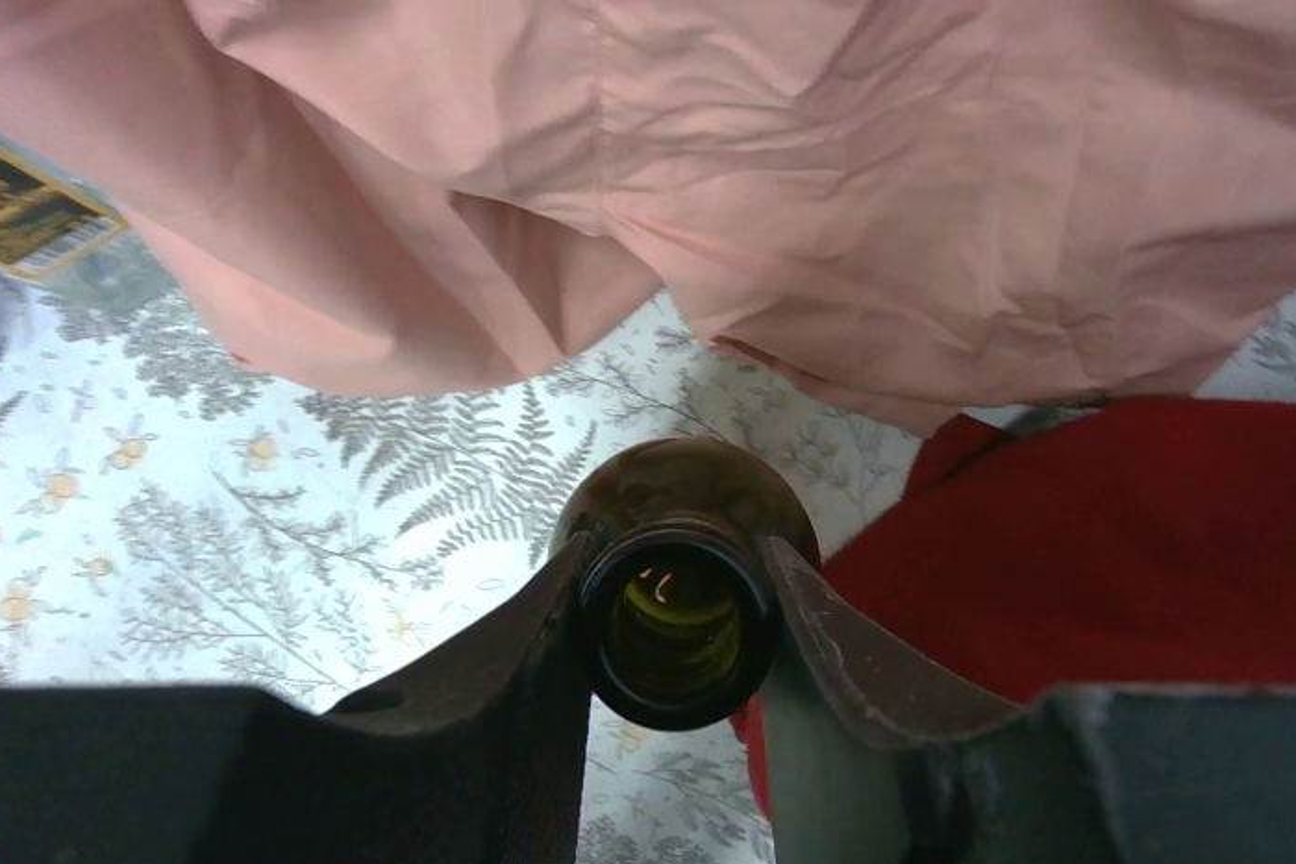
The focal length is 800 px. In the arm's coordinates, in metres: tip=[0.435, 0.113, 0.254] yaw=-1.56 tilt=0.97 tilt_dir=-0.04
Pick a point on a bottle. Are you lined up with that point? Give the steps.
Bottle: pixel (672, 555)
Where the gripper would land, going straight down: (678, 551)
Offset right in the image ≈ -0.003 m
Offset up in the image ≈ 0.000 m
Image right, in the arm's axes = (cos(yaw), sin(yaw)) = (cos(-1.56), sin(-1.56)) = (0.011, -1.000)
Image up, in the arm's axes = (-sin(yaw), cos(yaw)) = (1.000, 0.011)
Move = offset right × image right + offset up × image up = -0.003 × (0.011, -1.000) + 0.000 × (1.000, 0.011) = (0.000, 0.003) m
New position = tip + move = (0.435, 0.113) + (0.000, 0.003) = (0.435, 0.116) m
Distance to move = √(0.000² + 0.003²) = 0.003 m
Lined up (within 0.02 m)? 0.003 < 0.02, so yes
